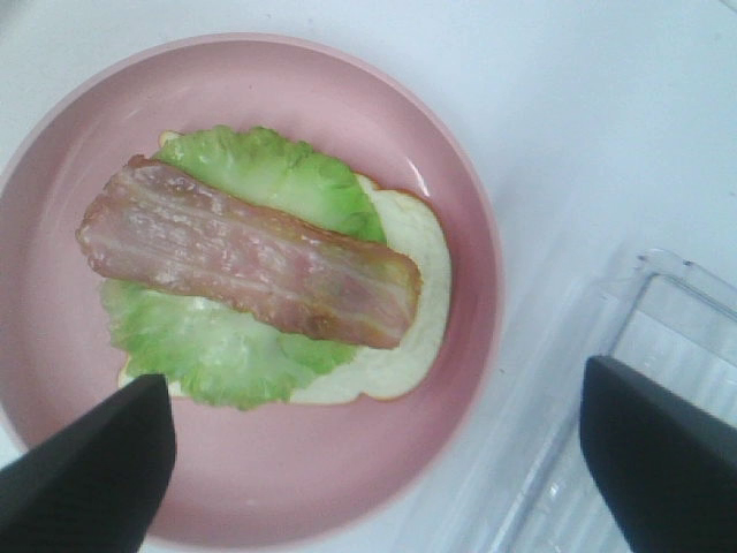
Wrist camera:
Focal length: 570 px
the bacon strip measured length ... 13.4 cm
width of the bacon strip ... 4.2 cm
